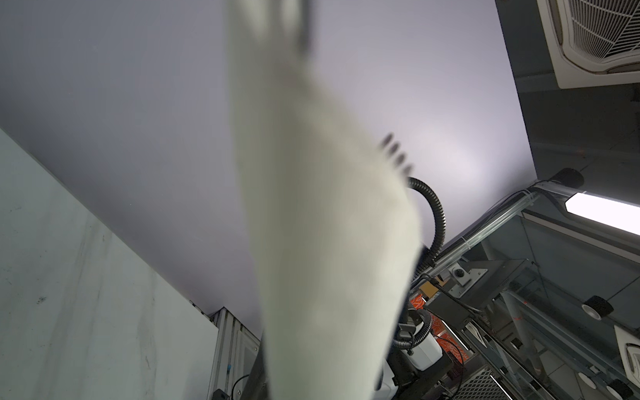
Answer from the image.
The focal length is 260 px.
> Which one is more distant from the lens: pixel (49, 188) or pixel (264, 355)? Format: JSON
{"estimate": "pixel (49, 188)"}
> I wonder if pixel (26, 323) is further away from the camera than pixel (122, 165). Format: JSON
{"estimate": false}
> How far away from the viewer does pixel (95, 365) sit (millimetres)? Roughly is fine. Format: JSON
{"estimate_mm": 338}
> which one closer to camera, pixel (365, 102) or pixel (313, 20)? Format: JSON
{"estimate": "pixel (313, 20)"}
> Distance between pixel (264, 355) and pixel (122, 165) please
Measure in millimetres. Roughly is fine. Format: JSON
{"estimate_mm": 614}
